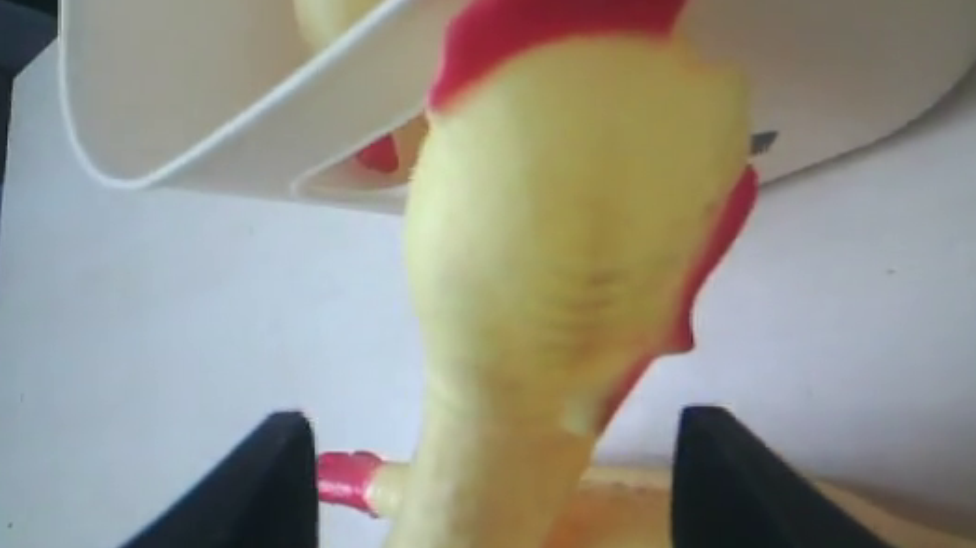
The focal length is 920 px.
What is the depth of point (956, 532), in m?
0.199
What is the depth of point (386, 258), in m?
0.357
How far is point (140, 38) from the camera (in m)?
0.227
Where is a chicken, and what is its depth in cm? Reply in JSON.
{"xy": [582, 185], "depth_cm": 11.8}
